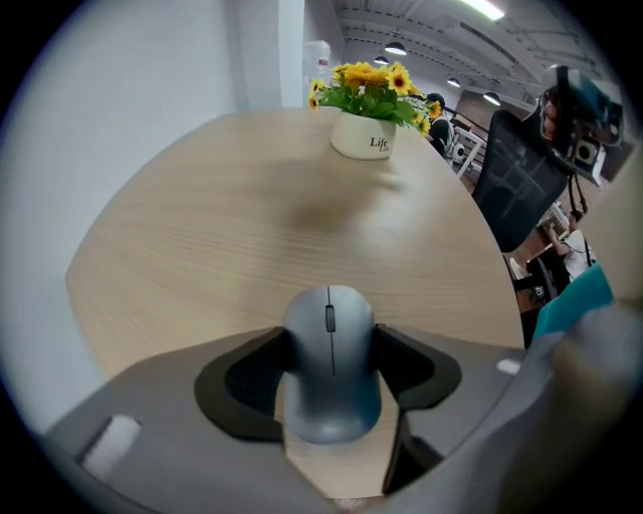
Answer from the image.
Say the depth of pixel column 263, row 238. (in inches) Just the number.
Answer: 5.7
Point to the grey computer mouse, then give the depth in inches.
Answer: column 330, row 393, 2.5 inches
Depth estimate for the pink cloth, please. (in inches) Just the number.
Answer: not in the image
